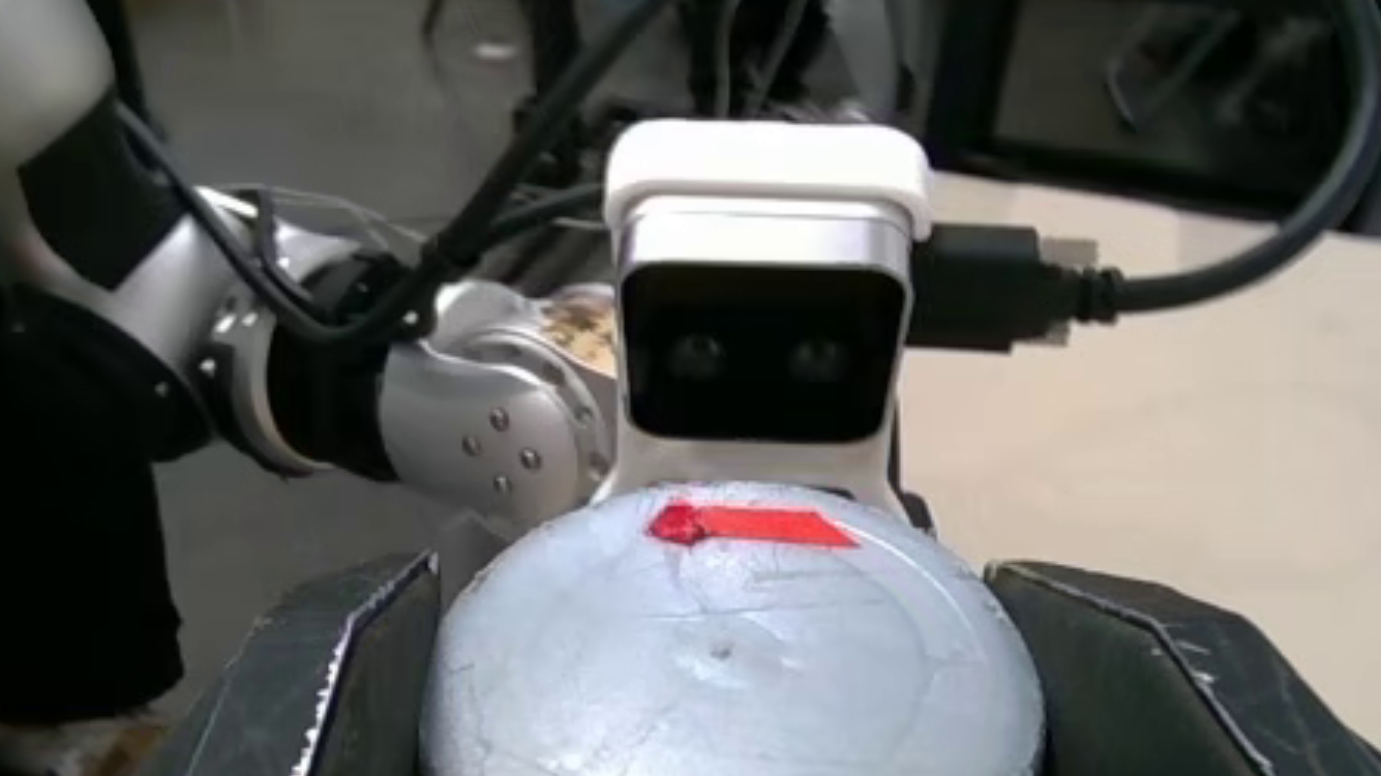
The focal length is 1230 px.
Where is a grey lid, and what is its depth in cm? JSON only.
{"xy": [730, 768], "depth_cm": 8.2}
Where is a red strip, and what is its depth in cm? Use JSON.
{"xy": [687, 526], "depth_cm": 10.3}
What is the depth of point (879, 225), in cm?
17.6
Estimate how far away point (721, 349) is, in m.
0.18
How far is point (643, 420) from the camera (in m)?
0.20
